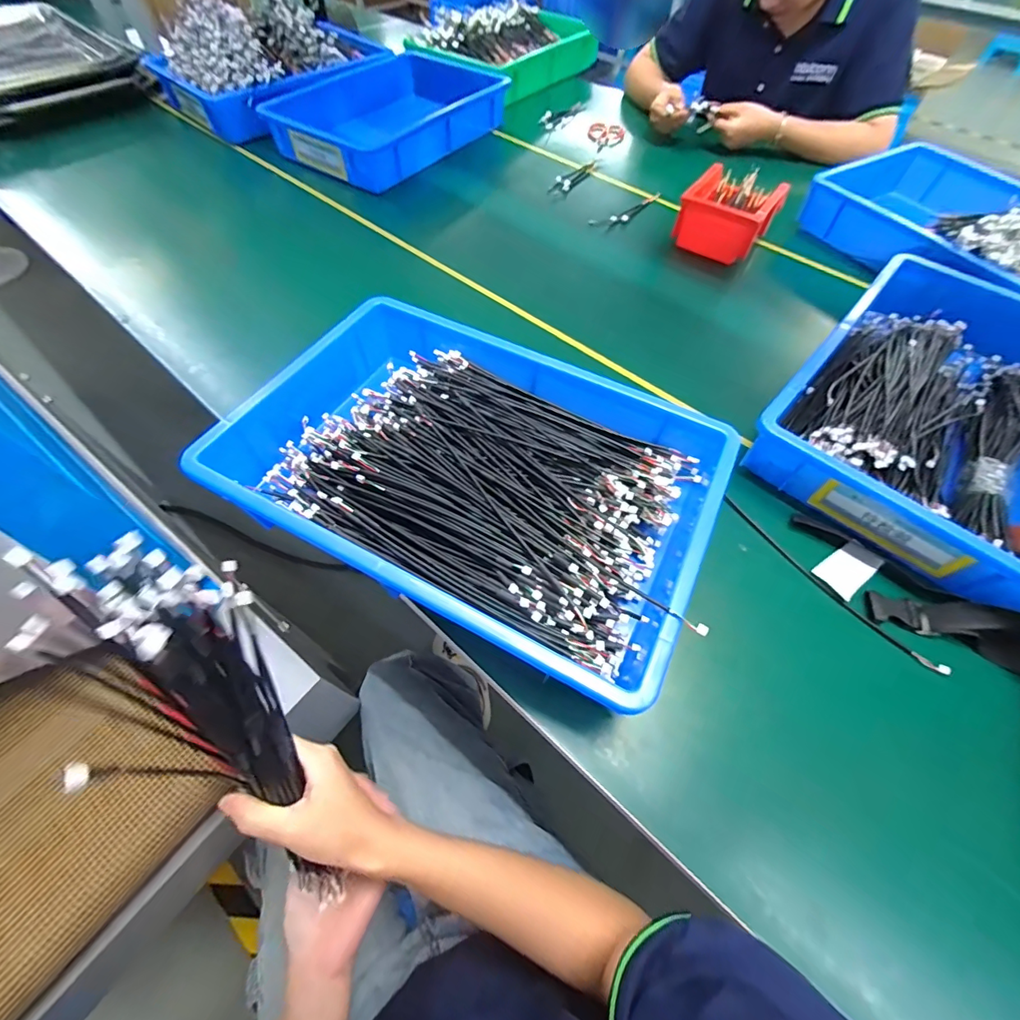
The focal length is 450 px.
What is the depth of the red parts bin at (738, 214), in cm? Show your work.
Opposite edges: (680, 198), (768, 228)
Actual span ≈ 15.4 cm
Apparent span = √((768 − 680)² + (228 − 198)²) = 93 px
Distance from the camera = focal length × actual span / apparent span = 450 × 15.4 / 93 = 74.5 cm
